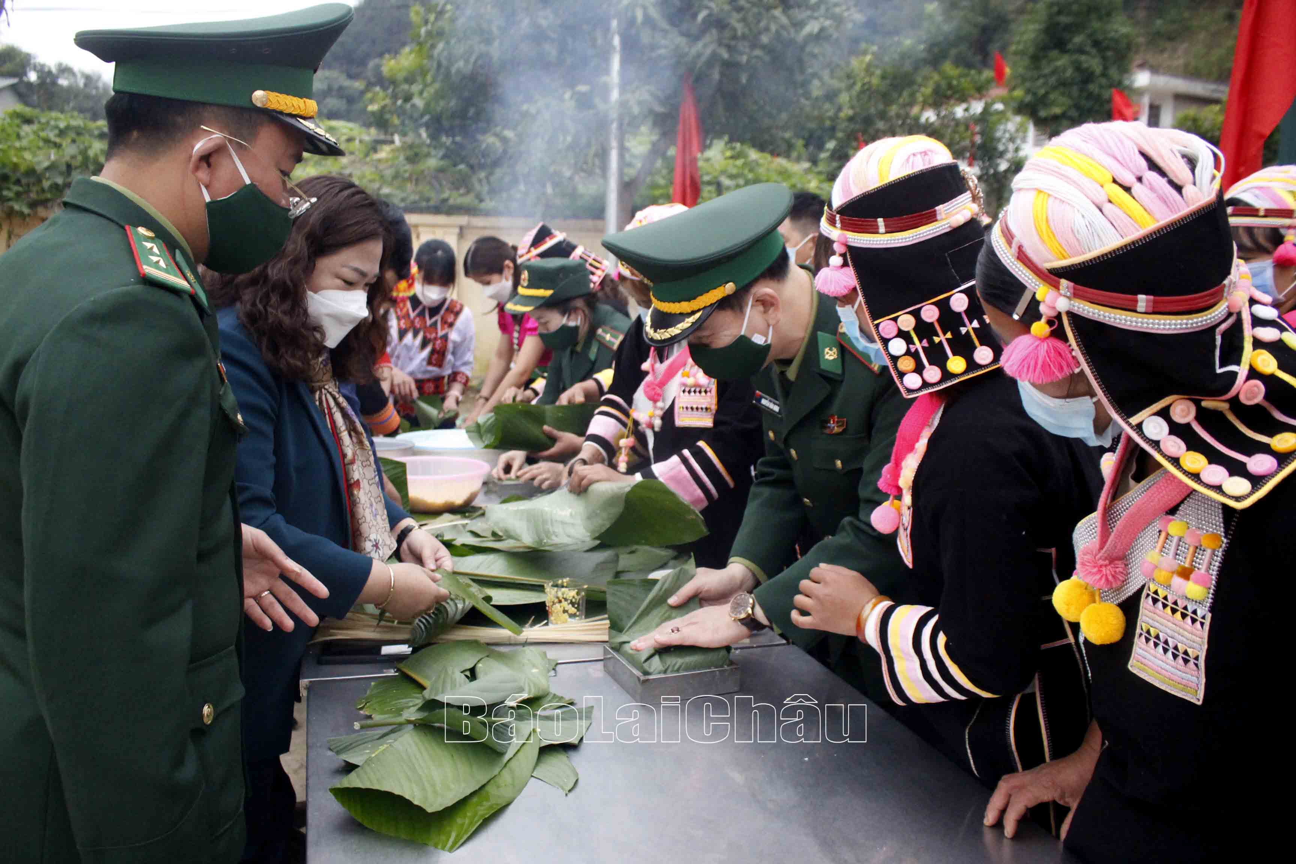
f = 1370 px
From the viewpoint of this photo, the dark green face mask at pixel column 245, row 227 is 5.1 feet away.
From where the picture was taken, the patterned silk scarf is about 6.8 feet away.
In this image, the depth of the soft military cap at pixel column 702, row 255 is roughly 6.7 feet.
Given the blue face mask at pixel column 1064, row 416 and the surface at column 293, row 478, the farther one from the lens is the surface at column 293, row 478.
